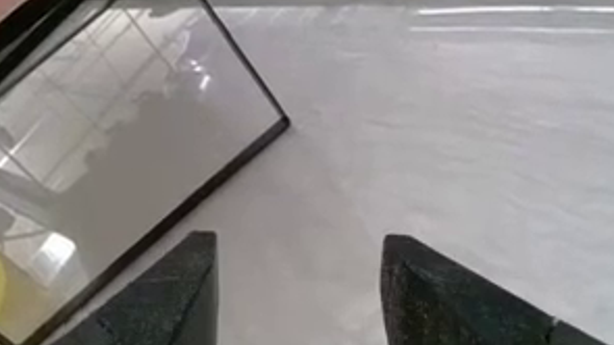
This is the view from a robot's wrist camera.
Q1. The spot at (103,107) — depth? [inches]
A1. Roughly 23.2 inches.

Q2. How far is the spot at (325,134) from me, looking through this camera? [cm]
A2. Roughly 41.2 centimetres from the viewpoint.

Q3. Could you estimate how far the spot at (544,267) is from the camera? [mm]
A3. Somewhere near 288 millimetres.

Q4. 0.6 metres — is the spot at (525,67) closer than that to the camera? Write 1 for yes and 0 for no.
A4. 1

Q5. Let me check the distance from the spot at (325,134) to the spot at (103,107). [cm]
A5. The distance is about 26.7 centimetres.

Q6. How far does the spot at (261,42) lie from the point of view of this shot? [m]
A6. Somewhere near 0.531 metres.

